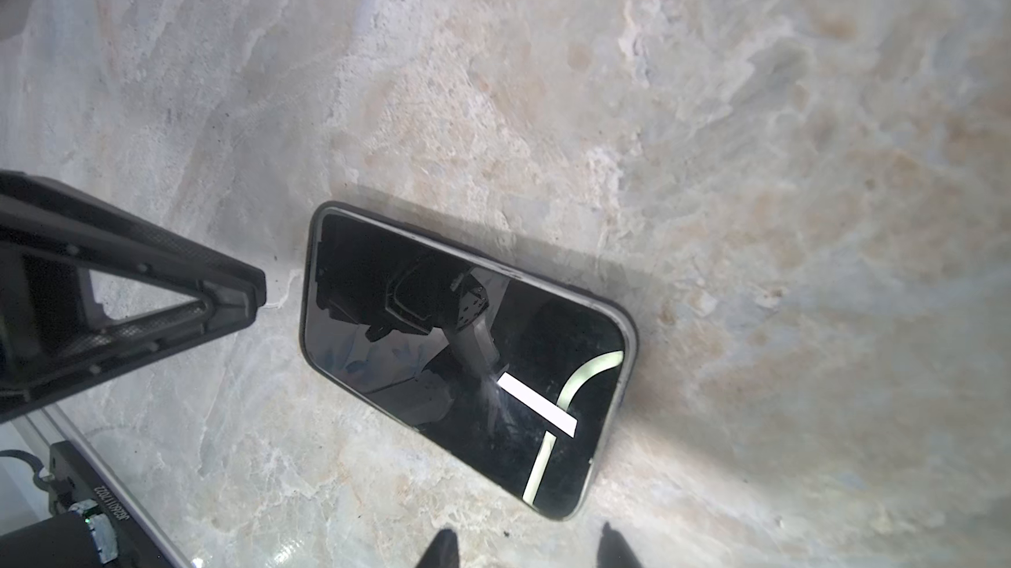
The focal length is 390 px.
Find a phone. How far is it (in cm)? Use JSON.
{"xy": [481, 352], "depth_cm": 14.1}
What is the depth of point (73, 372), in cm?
12.2
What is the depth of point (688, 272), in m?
0.12
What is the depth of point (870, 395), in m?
0.11
